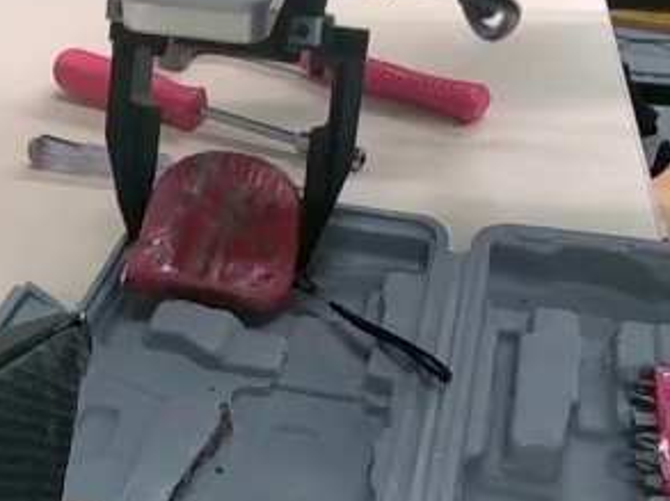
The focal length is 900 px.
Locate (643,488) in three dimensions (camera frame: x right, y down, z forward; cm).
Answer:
(8.9, 6.9, 25.8)

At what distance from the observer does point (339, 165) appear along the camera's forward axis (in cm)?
32.1

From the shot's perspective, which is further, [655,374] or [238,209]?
[238,209]

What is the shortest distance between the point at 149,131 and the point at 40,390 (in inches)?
9.68

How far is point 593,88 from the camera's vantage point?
1.515 feet

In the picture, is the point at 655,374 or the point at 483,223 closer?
the point at 655,374

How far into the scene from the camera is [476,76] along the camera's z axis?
47.0cm

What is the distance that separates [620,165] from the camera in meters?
0.406

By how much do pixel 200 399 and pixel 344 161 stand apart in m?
0.099

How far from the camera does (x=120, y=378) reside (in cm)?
28.8

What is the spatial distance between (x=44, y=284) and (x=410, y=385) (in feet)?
0.483

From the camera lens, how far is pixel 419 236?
34.1 cm

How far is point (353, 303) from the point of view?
1.060 ft

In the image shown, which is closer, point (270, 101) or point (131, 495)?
point (131, 495)

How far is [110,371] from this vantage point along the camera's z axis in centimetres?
29.0

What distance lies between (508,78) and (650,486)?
262mm

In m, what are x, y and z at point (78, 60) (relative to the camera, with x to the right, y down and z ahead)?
(-0.125, -0.093, 0.440)

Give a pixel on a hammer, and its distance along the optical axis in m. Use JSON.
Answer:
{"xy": [421, 88], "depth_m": 0.438}
